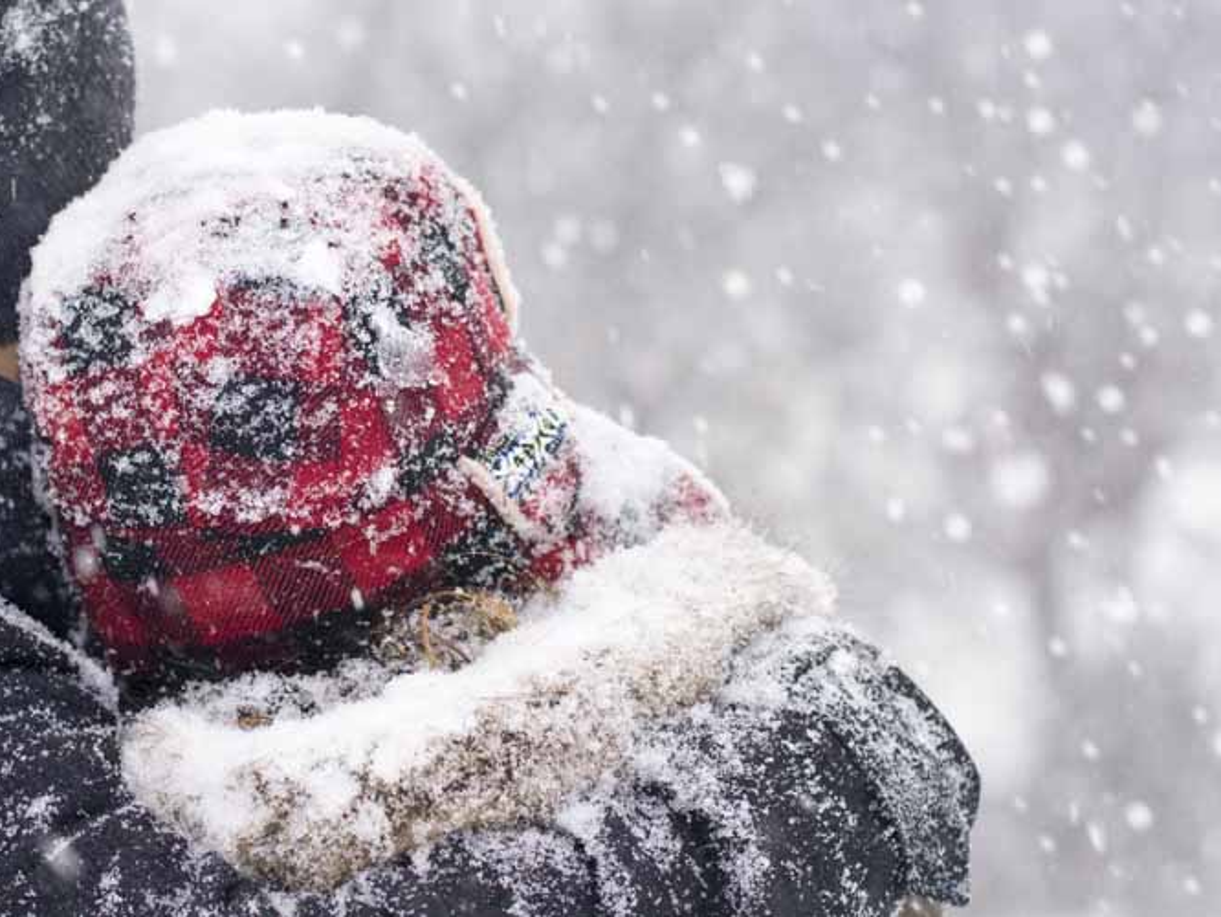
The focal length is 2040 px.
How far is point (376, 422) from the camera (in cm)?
88.7
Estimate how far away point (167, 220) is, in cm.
90.6
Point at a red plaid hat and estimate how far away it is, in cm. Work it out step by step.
Location: (286, 398)
Opposite edges: (184, 127), (367, 635)
Span in the image = sqrt((367 - 184)**2 + (635 - 127)**2) = 540 px
True span ~ 23.9 cm
Distance from the camera = focal length * true span / span in the image = 2040 * 23.9 / 540 = 90.3 cm
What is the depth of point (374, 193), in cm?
92.3
